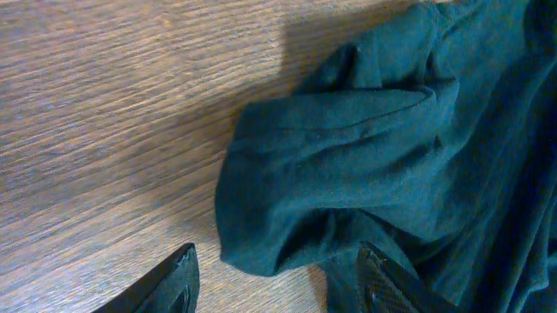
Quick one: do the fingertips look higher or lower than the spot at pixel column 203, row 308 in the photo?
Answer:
higher
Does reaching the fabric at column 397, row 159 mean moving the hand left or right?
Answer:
right
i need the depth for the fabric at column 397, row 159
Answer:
approx. 13.9 cm
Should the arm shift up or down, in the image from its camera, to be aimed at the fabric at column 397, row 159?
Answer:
up
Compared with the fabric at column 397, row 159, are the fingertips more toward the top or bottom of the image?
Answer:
bottom
